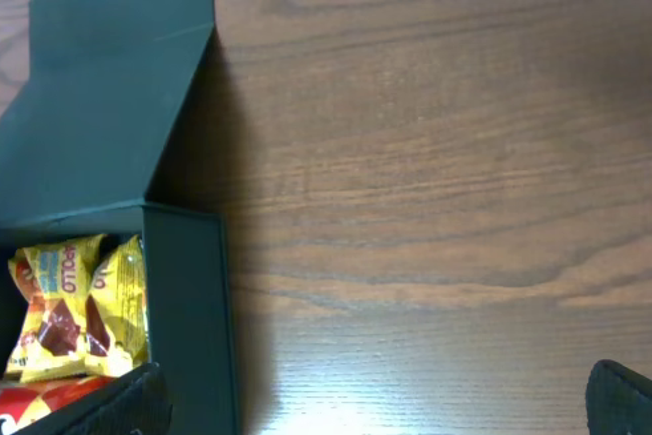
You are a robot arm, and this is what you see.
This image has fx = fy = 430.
Prompt: Across and up/down, how far is the small red can from where the TCP is pointing? [centimetres] Round it.
Response: 25 centimetres left, 16 centimetres down

Prompt: How far should the end effector advance along its axis to be level with the orange-yellow packet @ <117, 339>? [centimetres] Round it.
Response: 18 centimetres

Prompt: Distance of the yellow Apollo packet @ <49, 351> from the gripper fingertips? [centimetres] Round it.
Response: 33 centimetres

